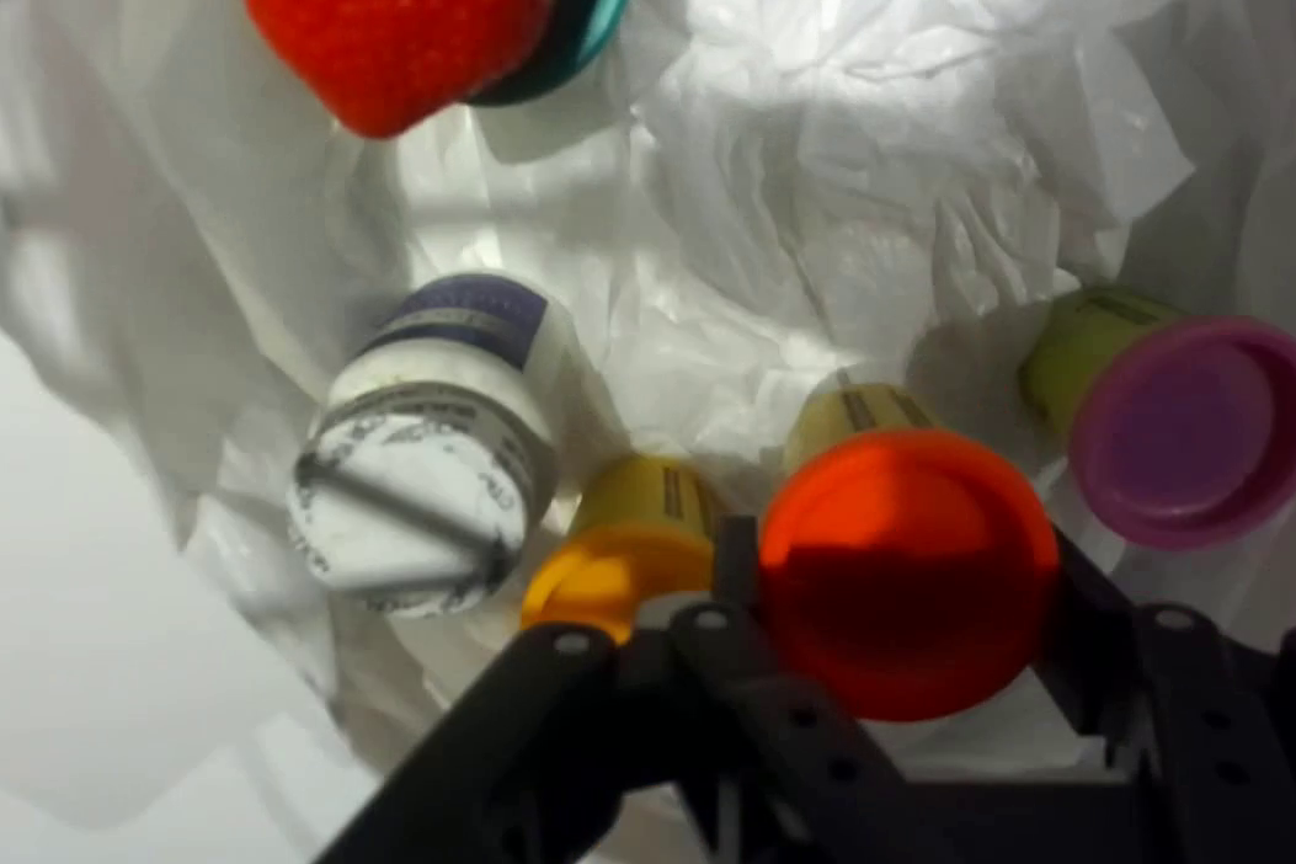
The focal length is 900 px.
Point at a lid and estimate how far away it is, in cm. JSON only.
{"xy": [910, 568], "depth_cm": 14.6}
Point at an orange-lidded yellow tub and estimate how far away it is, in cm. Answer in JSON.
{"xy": [627, 543], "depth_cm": 19.1}
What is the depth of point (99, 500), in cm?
24.4
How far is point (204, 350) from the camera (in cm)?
15.0
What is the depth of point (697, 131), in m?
0.195
